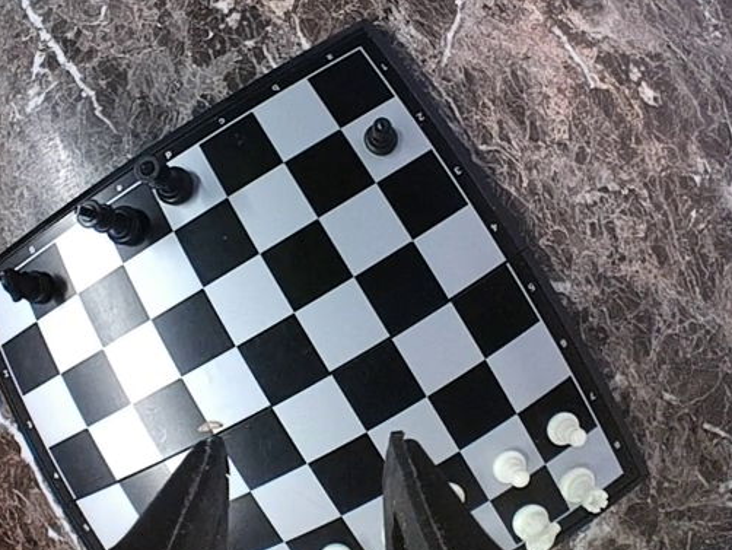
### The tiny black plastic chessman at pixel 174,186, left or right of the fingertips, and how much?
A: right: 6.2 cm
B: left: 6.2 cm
B

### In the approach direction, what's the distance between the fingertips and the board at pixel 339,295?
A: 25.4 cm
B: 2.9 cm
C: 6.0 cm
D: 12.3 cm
D

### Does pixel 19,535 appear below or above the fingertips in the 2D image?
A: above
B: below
B

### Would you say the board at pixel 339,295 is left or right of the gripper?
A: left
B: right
B

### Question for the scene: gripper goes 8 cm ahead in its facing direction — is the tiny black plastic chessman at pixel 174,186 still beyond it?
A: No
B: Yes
B

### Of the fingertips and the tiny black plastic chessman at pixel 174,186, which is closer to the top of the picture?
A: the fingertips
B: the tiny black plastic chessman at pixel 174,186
B

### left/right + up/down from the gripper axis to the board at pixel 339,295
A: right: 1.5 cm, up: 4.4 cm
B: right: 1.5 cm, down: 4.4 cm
B

